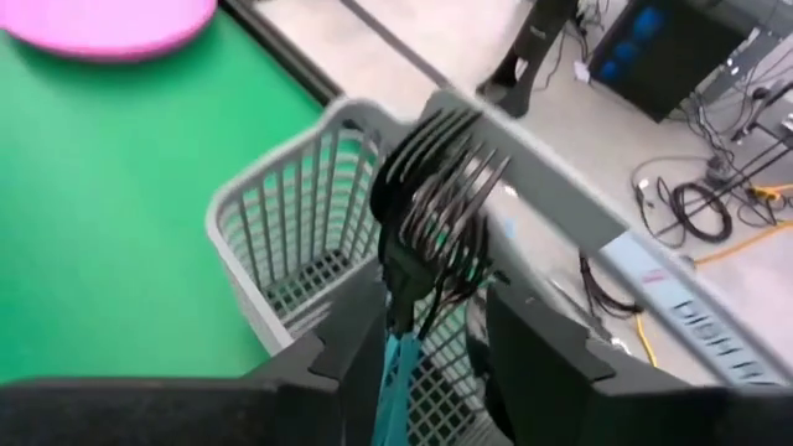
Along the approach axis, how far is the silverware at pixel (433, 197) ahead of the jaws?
3.8 cm
